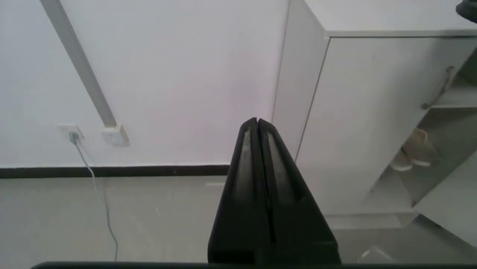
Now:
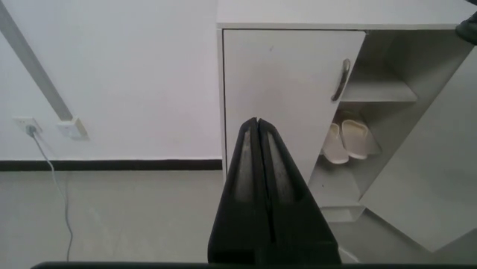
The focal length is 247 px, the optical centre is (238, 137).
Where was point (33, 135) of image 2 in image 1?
[75, 142]
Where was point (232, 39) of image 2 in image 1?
[338, 47]
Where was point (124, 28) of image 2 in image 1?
[183, 33]
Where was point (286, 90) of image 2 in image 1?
[377, 98]
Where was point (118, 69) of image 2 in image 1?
[171, 74]
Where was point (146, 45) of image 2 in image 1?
[203, 50]
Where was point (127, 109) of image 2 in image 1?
[173, 115]
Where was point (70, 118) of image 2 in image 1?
[114, 125]
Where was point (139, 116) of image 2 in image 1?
[185, 121]
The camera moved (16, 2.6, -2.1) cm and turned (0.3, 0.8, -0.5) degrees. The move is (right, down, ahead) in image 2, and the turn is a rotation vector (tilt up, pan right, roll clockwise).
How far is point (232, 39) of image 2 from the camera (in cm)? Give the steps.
Match in image 1: (338, 47)
Lens distortion: small
With the camera's turn undone = (338, 47) rotated by (-0.3, -0.8, 0.5) degrees = (335, 50)
Parallax in x = 335 - 232 = 103 px
Pixels from centre = 335 - 238 = 97 px
Depth = (focal length * move right - pixels from centre * move ahead) / parallax = (247 * 16 - 97 * (-2.1)) / 103 = (3952 - (-203.7)) / 103 = 4155.7 / 103 = 40.3 cm
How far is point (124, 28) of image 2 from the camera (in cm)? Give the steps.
Match in image 1: (183, 33)
Lens distortion: small
With the camera's turn undone = (183, 33) rotated by (-0.3, -0.8, 0.5) degrees = (180, 34)
Parallax in x = 180 - 124 = 56 px
Pixels from centre = 180 - 238 = -58 px
Depth = (focal length * move right - pixels from centre * move ahead) / parallax = (247 * 16 - (-58) * (-2.1)) / 56 = (3952 - 121.8) / 56 = 3830.2 / 56 = 68.4 cm
